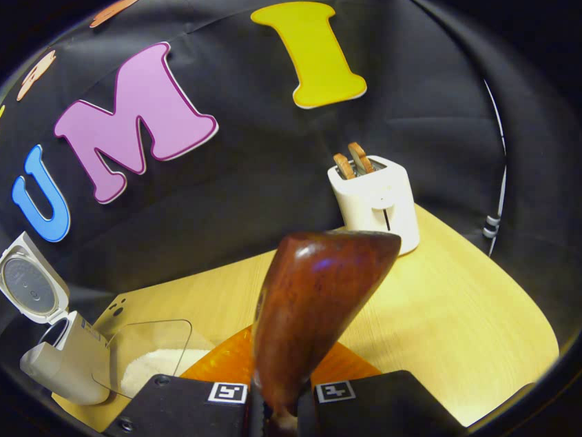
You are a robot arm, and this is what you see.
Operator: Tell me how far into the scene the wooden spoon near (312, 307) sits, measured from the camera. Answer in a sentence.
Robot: The scene depth at the wooden spoon near (312, 307) is 5.7 centimetres.
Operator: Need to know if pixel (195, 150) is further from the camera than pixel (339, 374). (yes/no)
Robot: Yes.
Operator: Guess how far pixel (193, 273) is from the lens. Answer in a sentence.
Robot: The distance between the lens and pixel (193, 273) is 58.5 centimetres.
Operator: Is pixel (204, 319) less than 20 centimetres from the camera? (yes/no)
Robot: No.
